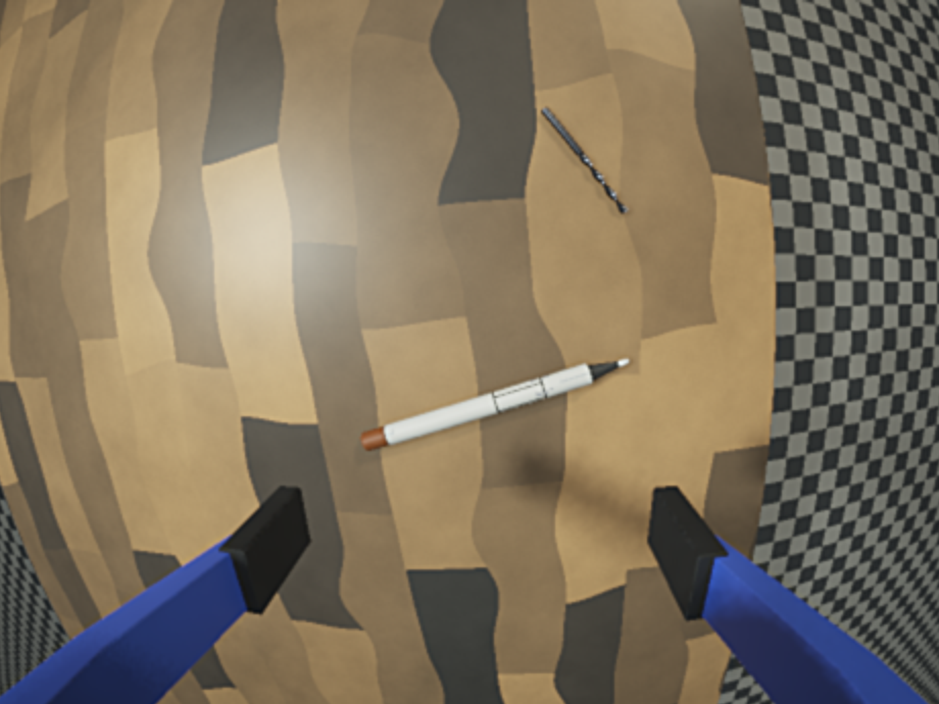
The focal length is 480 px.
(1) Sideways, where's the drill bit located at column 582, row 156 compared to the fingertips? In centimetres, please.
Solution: right by 4.6
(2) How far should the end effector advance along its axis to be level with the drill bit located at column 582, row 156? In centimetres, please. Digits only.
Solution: 10.8
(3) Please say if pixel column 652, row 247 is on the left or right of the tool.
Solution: right
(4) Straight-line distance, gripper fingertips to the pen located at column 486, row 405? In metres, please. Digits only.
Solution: 0.101
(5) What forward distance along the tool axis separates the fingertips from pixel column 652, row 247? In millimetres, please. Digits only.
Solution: 112
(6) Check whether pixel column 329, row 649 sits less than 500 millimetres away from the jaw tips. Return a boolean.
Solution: True
